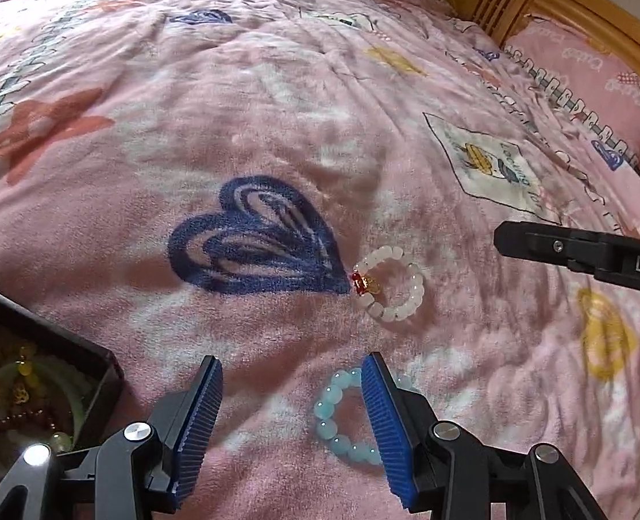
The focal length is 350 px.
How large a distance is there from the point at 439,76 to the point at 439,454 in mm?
693

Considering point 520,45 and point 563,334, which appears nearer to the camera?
point 563,334

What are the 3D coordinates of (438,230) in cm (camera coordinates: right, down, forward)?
(10.6, -2.7, 30.4)

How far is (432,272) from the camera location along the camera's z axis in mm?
283

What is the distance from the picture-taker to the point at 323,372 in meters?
0.205

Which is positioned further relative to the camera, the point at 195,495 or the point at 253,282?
the point at 253,282

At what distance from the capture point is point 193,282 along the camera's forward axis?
212 mm

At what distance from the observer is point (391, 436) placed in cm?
8.6

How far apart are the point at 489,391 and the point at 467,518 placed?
0.207 metres

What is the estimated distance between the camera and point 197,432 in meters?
0.085

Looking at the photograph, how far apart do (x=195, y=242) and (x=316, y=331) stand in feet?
0.327

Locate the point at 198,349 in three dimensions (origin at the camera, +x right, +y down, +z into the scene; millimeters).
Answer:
(-68, 51, 187)

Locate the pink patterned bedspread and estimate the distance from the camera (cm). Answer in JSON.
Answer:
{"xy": [234, 115], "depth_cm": 32.5}

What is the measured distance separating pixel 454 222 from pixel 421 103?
0.857 ft

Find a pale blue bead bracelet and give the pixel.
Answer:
(343, 420)

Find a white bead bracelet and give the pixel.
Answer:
[392, 284]

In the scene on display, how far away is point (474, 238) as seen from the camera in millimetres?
311

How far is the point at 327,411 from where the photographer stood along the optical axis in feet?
0.622

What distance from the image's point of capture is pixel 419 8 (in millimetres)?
1100

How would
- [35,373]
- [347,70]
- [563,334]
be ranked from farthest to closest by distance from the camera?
[347,70] > [563,334] > [35,373]

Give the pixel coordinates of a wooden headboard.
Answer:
(550, 1)
